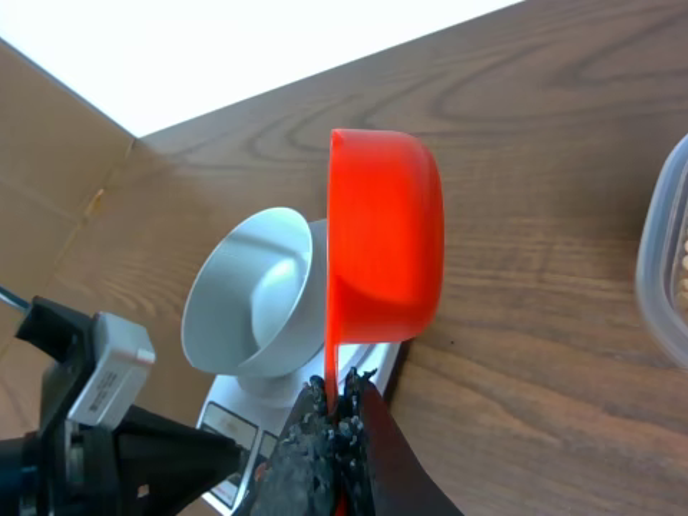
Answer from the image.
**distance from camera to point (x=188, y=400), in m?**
around 0.417 metres

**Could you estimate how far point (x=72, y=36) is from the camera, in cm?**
around 73.1 centimetres

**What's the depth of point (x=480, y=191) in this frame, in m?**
around 0.328 metres

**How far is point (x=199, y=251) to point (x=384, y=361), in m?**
around 0.337 metres

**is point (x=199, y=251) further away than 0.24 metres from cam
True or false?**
true

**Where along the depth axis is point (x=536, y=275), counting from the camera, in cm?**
around 27.2 centimetres

